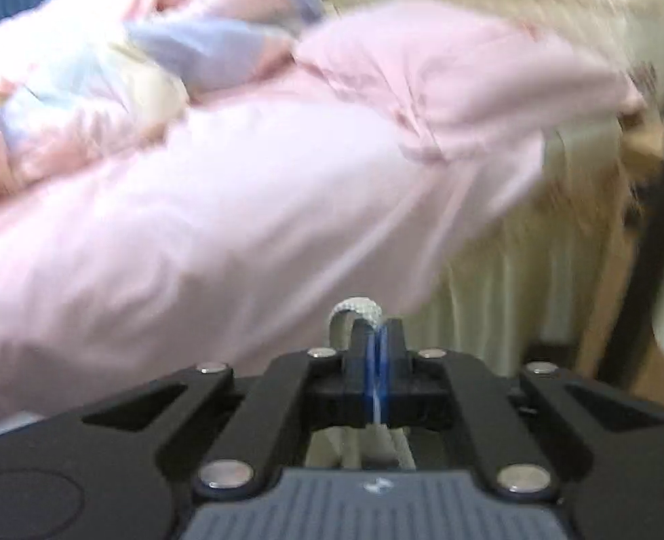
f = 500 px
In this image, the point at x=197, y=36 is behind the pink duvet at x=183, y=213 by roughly 33.1cm.
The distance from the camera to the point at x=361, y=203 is 56.0cm.
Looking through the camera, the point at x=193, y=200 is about 53.0cm away.
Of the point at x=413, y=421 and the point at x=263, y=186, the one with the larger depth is the point at x=263, y=186.
